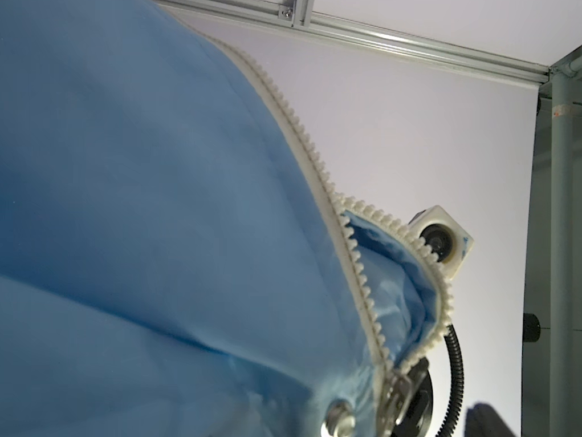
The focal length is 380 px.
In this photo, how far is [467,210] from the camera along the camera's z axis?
75.8 centimetres

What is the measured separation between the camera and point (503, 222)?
2.503 feet

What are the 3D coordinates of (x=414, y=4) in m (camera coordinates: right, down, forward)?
(0.219, -0.351, 0.641)

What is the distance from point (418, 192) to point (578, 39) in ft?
1.325

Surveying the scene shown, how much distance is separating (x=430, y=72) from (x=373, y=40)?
13.8 centimetres

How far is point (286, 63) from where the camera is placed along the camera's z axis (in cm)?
73.9

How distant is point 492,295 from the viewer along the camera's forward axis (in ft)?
2.486

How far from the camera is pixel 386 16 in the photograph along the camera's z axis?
0.684m

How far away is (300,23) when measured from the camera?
0.716m

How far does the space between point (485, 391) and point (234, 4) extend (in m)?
0.862

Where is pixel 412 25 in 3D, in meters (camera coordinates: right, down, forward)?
(0.232, -0.342, 0.694)

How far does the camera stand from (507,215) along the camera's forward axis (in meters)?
0.764

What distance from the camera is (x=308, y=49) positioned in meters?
0.742

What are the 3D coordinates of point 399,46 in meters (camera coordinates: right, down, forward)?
(0.217, -0.319, 0.731)

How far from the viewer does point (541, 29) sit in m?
0.641
